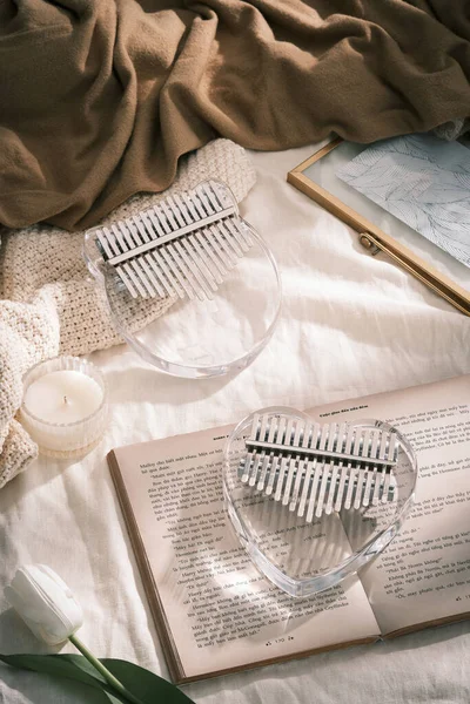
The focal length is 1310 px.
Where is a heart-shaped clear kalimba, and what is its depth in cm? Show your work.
Pixel: (315, 493)
Endpoints: (226, 500), (414, 488)
Apparent size = √((414 − 226)² + (500 − 488)²) = 188 px
True size ≈ 14.3 cm
Depth = focal length × true size ÷ apparent size = 1310 × 14.3 ÷ 188 = 99.6 cm
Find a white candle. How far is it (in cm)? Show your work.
Pixel: (64, 405)
Endpoints: (62, 357), (66, 455)
Apparent size = √((66 − 62)² + (455 − 357)²) = 98 px
True size ≈ 7.7 cm
Depth = focal length × true size ÷ apparent size = 1310 × 7.7 ÷ 98 = 102.9 cm
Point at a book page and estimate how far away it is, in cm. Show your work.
Pixel: (220, 568)
Endpoints: (119, 448), (293, 655)
Apparent size = √((293 − 119)² + (655 − 448)²) = 270 px
True size ≈ 20.2 cm
Depth = focal length × true size ÷ apparent size = 1310 × 20.2 ÷ 270 = 98.0 cm
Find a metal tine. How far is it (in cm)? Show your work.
Pixel: (316, 475)
Endpoints: (308, 522), (326, 425)
Apparent size = √((326 − 308)² + (522 − 425)²) = 99 px
True size ≈ 7.6 cm
Depth = focal length × true size ÷ apparent size = 1310 × 7.6 ÷ 99 = 100.6 cm
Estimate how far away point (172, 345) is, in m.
1.092
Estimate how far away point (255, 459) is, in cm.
100.4
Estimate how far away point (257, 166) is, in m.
1.227
